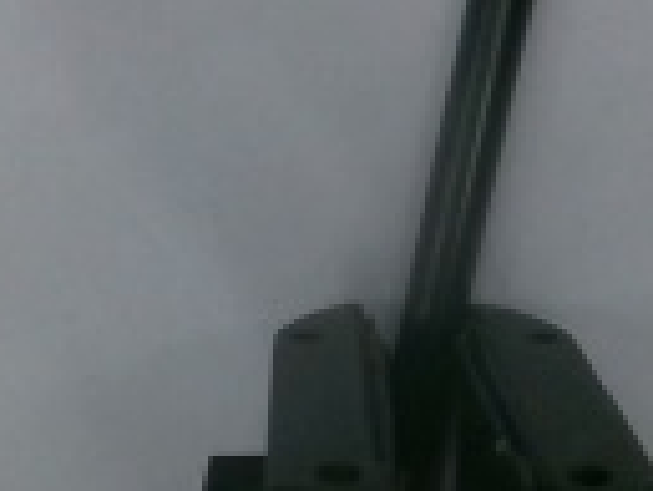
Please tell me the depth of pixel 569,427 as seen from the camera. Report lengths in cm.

about 7.6 cm

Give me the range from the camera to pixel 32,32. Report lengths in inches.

about 4.1 in

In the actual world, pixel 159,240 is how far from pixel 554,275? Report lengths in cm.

about 3.8 cm

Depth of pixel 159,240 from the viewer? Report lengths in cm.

about 10.7 cm

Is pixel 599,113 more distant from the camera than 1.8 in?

yes

